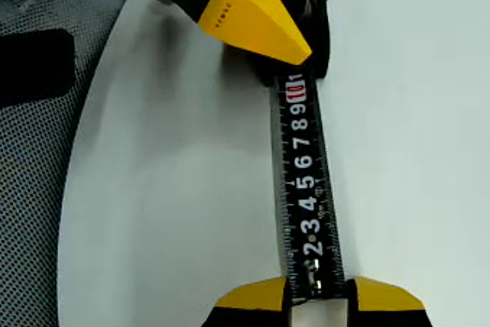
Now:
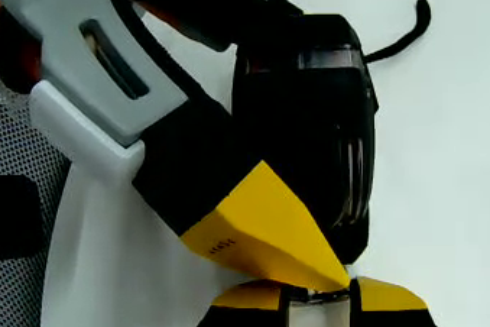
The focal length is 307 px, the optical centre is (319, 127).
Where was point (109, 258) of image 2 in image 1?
[129, 118]
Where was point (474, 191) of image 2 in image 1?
[430, 42]
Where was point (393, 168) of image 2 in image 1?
[360, 26]
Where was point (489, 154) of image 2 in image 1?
[445, 18]
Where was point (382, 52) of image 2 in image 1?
out of view
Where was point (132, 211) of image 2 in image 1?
[150, 80]
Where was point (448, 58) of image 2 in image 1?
out of view
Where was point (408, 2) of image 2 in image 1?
out of view
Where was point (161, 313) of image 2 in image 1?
[170, 148]
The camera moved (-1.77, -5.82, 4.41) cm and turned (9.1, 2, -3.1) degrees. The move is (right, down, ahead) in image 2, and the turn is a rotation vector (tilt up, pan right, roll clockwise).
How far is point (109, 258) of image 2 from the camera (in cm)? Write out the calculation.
Match in image 1: (129, 118)
Lens distortion: too large to triangulate
Estimated depth: about 13.0 cm
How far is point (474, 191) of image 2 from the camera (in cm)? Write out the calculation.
Match in image 1: (430, 42)
Lens distortion: too large to triangulate
Estimated depth: about 15.5 cm
